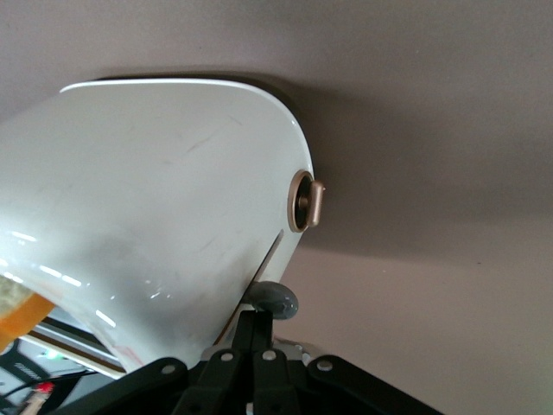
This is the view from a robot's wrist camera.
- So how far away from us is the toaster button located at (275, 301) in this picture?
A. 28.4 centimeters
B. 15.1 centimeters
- B
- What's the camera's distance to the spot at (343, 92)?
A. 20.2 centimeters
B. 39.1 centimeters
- A
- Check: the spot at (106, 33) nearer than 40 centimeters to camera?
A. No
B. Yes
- B
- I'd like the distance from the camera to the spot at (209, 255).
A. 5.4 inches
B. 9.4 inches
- A
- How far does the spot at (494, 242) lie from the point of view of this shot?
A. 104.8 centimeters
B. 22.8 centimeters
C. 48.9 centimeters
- B
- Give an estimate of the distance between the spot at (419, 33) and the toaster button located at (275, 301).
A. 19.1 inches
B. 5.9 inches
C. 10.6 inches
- B
